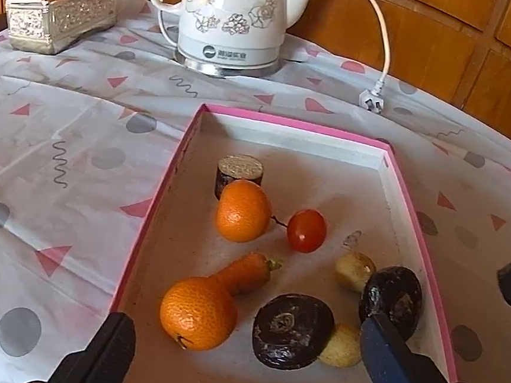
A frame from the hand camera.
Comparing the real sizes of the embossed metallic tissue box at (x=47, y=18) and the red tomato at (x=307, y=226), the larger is the embossed metallic tissue box.
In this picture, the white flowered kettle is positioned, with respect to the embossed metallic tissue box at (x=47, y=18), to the right.
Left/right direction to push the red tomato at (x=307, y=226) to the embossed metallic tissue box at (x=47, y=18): left.
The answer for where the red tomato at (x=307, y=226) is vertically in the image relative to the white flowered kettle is down.
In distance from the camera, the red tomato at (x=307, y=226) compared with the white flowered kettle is closer.
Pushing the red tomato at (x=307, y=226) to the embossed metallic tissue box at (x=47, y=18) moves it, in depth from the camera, farther
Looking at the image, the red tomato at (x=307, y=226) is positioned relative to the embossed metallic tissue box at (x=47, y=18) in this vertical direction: down.
